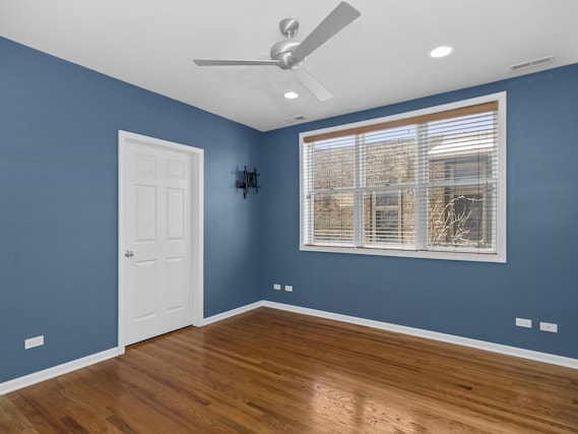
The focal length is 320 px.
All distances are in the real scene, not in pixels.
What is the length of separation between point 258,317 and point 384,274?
1.80 metres

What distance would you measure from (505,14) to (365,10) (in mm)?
988

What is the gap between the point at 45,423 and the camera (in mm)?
2144

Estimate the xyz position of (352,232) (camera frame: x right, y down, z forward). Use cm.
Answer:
(86, 21, 428)

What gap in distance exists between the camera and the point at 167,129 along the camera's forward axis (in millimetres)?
3728

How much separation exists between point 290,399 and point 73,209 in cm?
249

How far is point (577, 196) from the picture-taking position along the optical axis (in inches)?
113

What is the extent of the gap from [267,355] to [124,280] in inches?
65.3

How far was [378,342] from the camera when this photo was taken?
3529 mm

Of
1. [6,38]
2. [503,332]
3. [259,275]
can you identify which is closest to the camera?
[6,38]

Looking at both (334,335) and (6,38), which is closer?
(6,38)

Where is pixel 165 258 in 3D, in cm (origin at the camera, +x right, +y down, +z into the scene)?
(-146, 49, 381)

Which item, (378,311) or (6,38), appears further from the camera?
(378,311)

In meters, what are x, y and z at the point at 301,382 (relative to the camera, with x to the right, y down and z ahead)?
(0.10, 1.37, 2.66)

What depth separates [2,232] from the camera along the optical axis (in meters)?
2.52

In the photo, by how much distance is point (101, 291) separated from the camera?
10.3 feet

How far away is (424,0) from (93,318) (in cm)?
375

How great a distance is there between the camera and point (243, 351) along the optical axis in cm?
330

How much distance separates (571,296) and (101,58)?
4.73 m

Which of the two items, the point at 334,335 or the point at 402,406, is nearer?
the point at 402,406

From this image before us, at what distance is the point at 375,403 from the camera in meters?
2.35

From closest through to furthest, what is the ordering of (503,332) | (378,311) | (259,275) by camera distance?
(503,332) < (378,311) < (259,275)

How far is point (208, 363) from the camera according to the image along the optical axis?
3.02m
